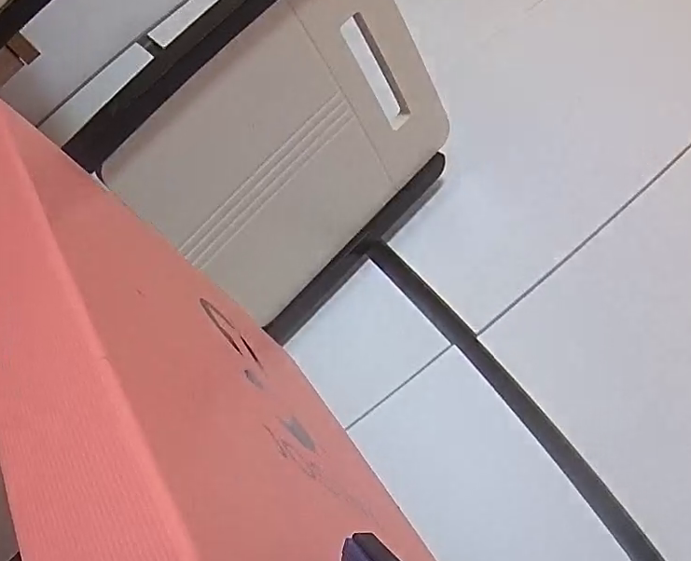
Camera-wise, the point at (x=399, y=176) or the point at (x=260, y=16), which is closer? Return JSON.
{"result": "point at (x=260, y=16)"}
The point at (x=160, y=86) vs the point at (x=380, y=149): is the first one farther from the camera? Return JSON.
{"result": false}
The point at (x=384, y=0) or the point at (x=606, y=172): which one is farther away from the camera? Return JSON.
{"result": "point at (x=606, y=172)"}
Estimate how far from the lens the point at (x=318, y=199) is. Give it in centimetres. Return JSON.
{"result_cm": 73.0}
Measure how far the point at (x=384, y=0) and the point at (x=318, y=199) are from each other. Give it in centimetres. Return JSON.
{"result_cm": 22.1}
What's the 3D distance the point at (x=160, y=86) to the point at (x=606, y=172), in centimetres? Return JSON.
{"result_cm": 50.9}
